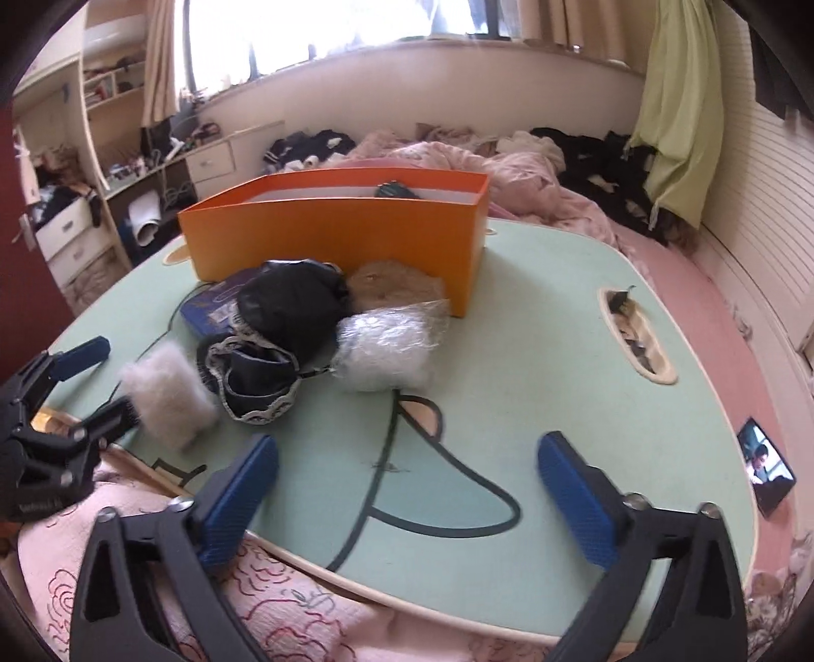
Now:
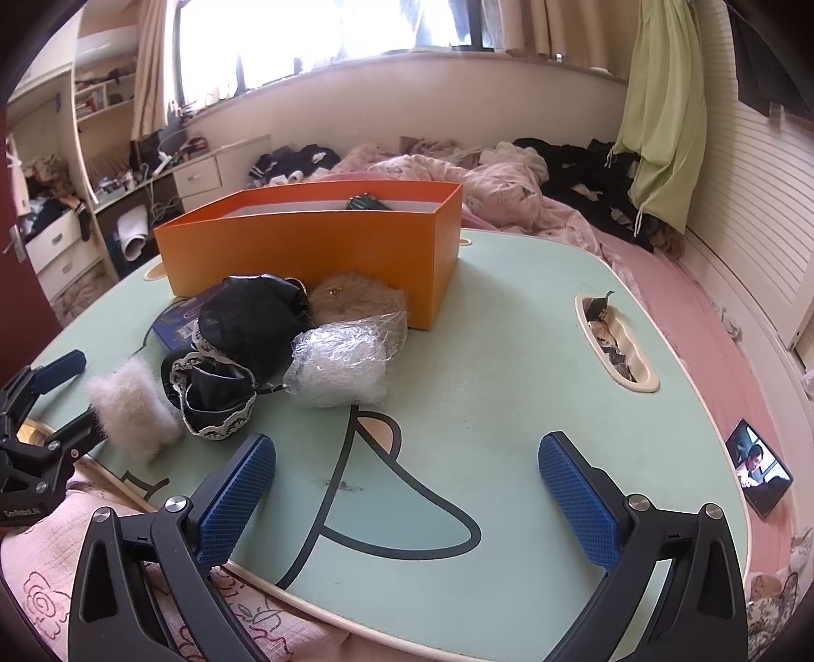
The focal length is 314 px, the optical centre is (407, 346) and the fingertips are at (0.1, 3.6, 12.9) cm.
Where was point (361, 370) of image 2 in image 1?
[408, 356]
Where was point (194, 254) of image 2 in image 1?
[218, 239]
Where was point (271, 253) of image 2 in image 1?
[301, 238]
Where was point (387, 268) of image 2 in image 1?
[421, 256]
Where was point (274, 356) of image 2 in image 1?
[313, 341]
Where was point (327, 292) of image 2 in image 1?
[365, 278]
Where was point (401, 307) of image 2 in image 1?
[441, 295]
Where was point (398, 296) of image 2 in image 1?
[437, 284]
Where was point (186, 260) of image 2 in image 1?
[211, 245]
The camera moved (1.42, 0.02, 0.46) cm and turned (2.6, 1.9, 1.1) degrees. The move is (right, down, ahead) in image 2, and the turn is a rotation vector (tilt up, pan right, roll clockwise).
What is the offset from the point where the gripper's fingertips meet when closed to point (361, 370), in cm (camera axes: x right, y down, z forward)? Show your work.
Match in image 1: (408, 356)
Lens distortion: small
With the camera's turn undone = (408, 356) rotated by (-2.6, -1.9, -1.1) degrees = (398, 370)
Parallax in x = 398 - 361 = 37 px
Pixels from centre = 398 - 407 = -9 px
Depth = (focal length * move right - pixels from centre * move ahead) / parallax = (314 * 1.42 - (-9) * 0.46) / 37 = (445.88 - (-4.14)) / 37 = 450.02 / 37 = 12.2 cm
Right of the camera = (x - centre x) * depth / focal length = (361 - 407) * 12.2 / 314 = -1.8 cm
Down from the camera = (y - centre y) * depth / focal length = (370 - 346) * 12.2 / 314 = 0.9 cm
Offset = (right, down, depth) - fingertips = (-1.8, 0.9, 12.2) - (0.1, 3.6, 12.9) = (-1.9, -2.7, -0.7) cm
Between the fingers? no
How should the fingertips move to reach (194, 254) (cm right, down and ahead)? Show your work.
Match in image 1: (218, 239)
Lens distortion: too large to triangulate
Depth ~ 19.0 cm
Right of the camera ~ -16.1 cm
Down from the camera ~ -6.9 cm
Offset = (right, down, depth) - fingertips = (-16.1, -6.9, 19.0) - (0.1, 3.6, 12.9) = (-16.2, -10.5, 6.1) cm
Between the fingers? no
